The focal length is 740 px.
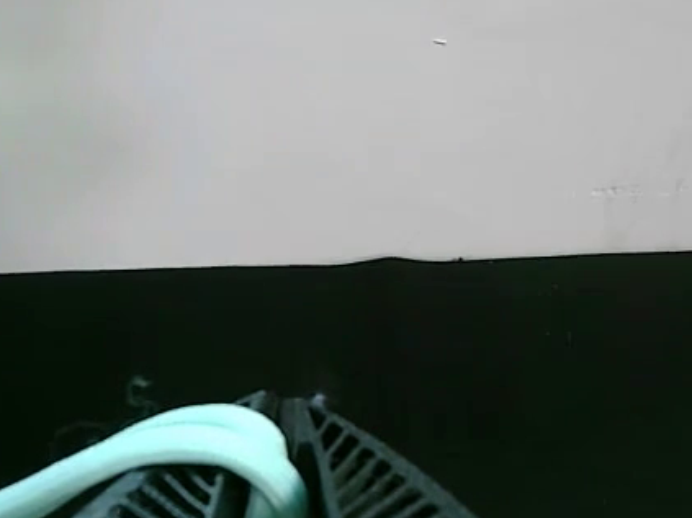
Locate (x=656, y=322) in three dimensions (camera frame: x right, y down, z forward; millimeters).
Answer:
(183, 38, 448)

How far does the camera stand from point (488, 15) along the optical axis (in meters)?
0.368

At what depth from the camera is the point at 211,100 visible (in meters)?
0.375

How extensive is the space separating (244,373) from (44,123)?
17.3cm

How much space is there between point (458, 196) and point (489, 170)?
24 millimetres

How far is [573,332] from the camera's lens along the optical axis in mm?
444

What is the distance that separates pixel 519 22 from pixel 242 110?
0.467ft

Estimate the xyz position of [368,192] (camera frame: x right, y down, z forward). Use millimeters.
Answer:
(13, -39, 434)

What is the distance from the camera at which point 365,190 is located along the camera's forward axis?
434mm

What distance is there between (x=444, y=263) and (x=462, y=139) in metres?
0.088

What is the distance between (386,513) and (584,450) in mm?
330

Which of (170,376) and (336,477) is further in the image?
(170,376)

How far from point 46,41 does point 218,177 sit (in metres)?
0.114

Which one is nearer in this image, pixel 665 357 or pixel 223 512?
pixel 223 512

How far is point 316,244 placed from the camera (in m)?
0.460

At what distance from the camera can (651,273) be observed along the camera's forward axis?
465 mm

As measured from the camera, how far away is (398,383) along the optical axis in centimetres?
42.5

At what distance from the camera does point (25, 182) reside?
393mm

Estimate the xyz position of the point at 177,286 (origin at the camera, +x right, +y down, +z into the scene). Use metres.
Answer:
(-0.105, 0.017, 0.457)

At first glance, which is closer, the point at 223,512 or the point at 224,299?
the point at 223,512

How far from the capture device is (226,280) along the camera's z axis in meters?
0.462
